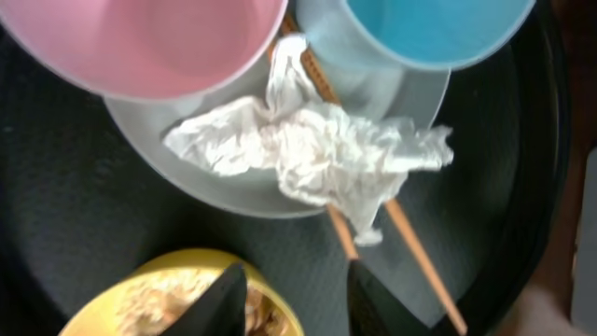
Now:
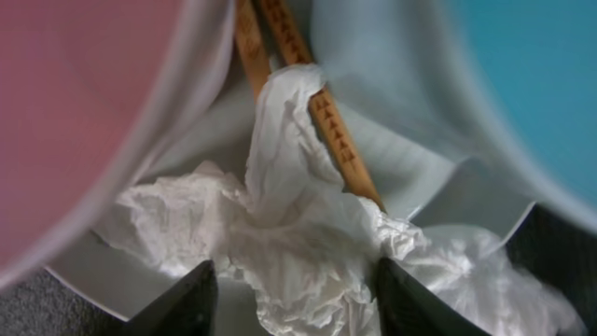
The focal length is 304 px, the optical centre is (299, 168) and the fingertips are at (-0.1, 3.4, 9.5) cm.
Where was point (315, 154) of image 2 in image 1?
[305, 86]
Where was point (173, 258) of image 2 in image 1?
[223, 158]
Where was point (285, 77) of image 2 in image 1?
[286, 41]
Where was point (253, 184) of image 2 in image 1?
[271, 102]
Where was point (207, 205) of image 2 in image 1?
[245, 122]
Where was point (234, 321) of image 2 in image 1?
[263, 202]
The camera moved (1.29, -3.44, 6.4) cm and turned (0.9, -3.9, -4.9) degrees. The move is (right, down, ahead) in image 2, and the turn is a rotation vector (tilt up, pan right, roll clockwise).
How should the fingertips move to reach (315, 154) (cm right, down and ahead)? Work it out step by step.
Match in image 1: (305, 86)
Lens distortion: small
Corrected for the turn = (305, 86) rotated by (-0.9, 3.9, 4.9) degrees = (332, 92)
Shift in y = 92 − 154 = -62 px
Pixels from centre = 92 − 168 = -76 px
Depth = (focal length × move down − pixels from centre × move ahead) ÷ shift = (304 × (-3.44) − (-76) × 6.4) ÷ (-62) = (-1045.76 − (-486.4)) ÷ (-62) = -559.36 ÷ (-62) = 9.0 cm
Right of the camera = (x − centre x) × depth ÷ focal length = (315 − 299) × 9.0 ÷ 304 = 0.5 cm
Down from the camera = (y − centre y) × depth ÷ focal length = (154 − 168) × 9.0 ÷ 304 = -0.4 cm
Offset = (right, down, depth) − fingertips = (0.5, -0.4, 9.0) − (-0.1, 3.4, 9.5) = (0.6, -3.8, -0.5) cm
Between the fingers? no
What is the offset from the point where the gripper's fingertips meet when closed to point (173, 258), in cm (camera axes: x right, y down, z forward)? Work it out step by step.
Match in image 1: (223, 158)
Lens distortion: small
Corrected for the turn = (223, 158) rotated by (-0.9, 3.9, 4.9) degrees = (246, 157)
Shift in y = 157 − 258 = -101 px
Pixels from centre = 157 − 168 = -11 px
Depth = (focal length × move down − pixels from centre × move ahead) ÷ shift = (304 × (-3.44) − (-11) × 6.4) ÷ (-101) = (-1045.76 − (-70.4)) ÷ (-101) = -975.36 ÷ (-101) = 9.7 cm
Right of the camera = (x − centre x) × depth ÷ focal length = (173 − 299) × 9.7 ÷ 304 = -4.0 cm
Down from the camera = (y − centre y) × depth ÷ focal length = (258 − 168) × 9.7 ÷ 304 = 2.9 cm
Offset = (right, down, depth) − fingertips = (-4.0, 2.9, 9.7) − (-0.1, 3.4, 9.5) = (-3.9, -0.5, 0.2) cm
Between the fingers? maybe
